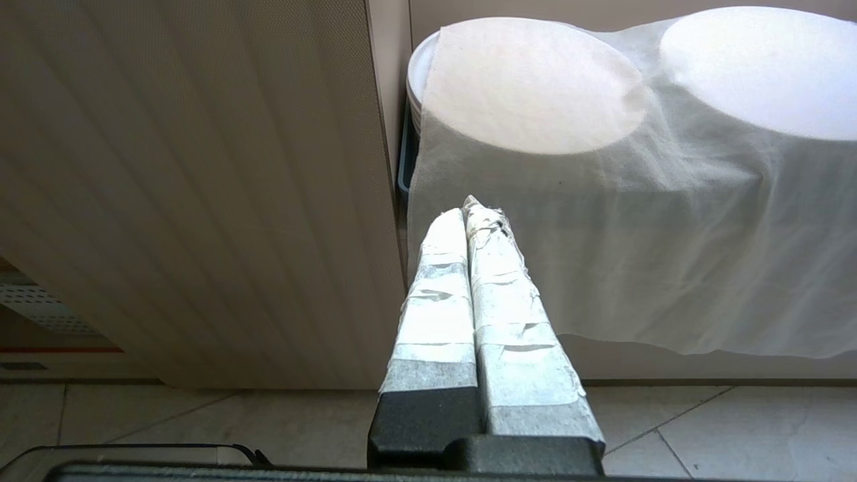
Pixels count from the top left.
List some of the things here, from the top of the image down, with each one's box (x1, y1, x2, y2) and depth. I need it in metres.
- beige corrugated panel: [0, 0, 404, 388], 0.351 m
- white round container: [660, 7, 857, 141], 0.416 m
- white cloth: [408, 9, 857, 357], 0.368 m
- white round container: [406, 31, 440, 133], 0.443 m
- dark plastic tray: [397, 100, 419, 206], 0.409 m
- white perforated basket: [0, 285, 98, 335], 0.641 m

